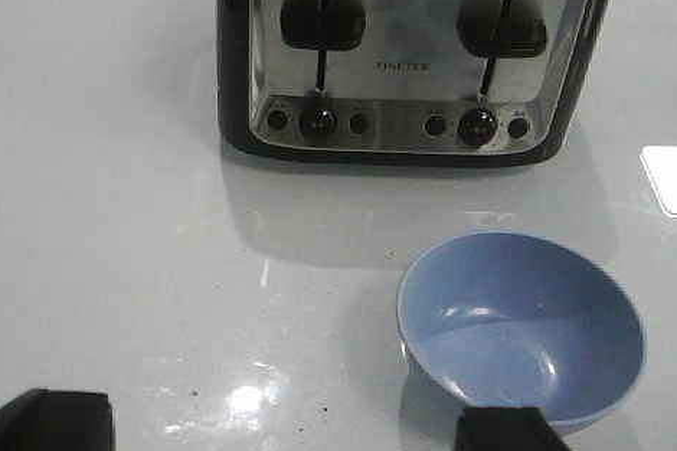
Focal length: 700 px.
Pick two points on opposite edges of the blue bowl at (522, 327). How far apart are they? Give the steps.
True span ≈ 13.2 cm
Edge pixels: (400, 290), (644, 362)
Span in pixels = √((644 - 400)² + (362 - 290)²) = 254 px
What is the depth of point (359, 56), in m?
0.48
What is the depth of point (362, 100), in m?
0.51
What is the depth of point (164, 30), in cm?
67.6
